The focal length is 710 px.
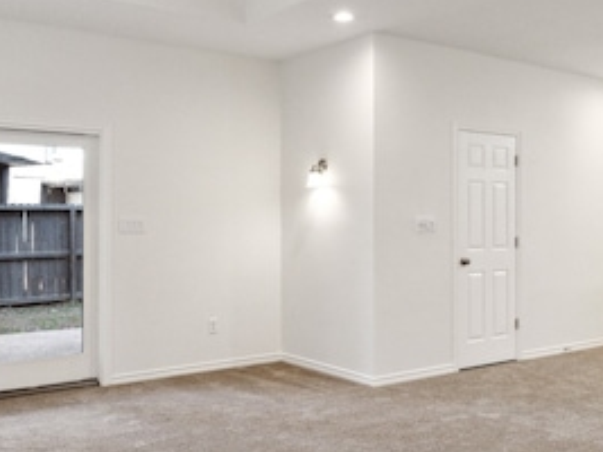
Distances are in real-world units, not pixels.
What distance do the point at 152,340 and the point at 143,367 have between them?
22cm

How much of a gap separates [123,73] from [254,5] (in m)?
1.18

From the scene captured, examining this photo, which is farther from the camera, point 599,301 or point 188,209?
point 599,301

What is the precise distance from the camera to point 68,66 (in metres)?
5.21

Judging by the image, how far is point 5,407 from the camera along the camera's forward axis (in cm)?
472

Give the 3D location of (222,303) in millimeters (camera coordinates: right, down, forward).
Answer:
(-660, 646, 5942)

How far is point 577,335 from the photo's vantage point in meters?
6.76

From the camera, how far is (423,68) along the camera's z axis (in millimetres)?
5629

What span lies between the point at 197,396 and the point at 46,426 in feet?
3.53

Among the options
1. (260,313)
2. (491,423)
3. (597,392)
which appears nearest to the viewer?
(491,423)

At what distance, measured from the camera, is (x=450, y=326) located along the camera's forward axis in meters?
5.78

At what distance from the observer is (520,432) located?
4.13m

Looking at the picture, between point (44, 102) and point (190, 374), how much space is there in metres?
2.36

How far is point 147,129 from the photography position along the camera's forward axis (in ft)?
18.3

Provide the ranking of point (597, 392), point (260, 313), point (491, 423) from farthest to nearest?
point (260, 313)
point (597, 392)
point (491, 423)

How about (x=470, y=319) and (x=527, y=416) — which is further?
(x=470, y=319)

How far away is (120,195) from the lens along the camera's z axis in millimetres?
5428

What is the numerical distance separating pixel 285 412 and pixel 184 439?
79 cm

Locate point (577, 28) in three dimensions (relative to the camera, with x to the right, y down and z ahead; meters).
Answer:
(2.01, -1.45, 5.20)

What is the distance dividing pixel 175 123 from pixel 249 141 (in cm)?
71

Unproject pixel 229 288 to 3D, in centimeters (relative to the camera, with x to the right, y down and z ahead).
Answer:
(-61, 52, 598)

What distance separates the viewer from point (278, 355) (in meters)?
6.24
